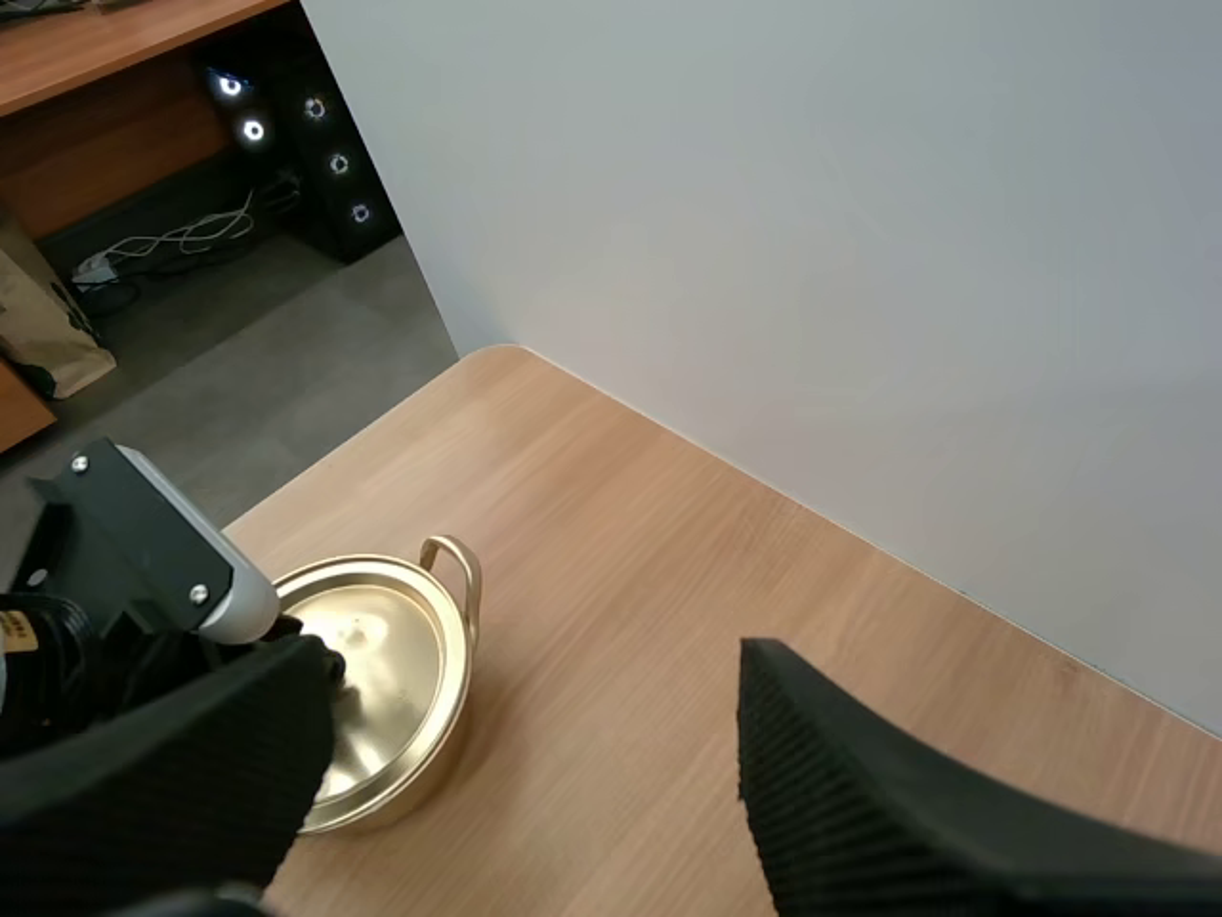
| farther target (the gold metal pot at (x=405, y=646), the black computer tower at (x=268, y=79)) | black computer tower |
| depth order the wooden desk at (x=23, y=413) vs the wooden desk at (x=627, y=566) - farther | wooden desk at (x=23, y=413) |
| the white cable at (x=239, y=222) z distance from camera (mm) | 2631 |
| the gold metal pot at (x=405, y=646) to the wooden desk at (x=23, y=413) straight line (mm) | 2072 |
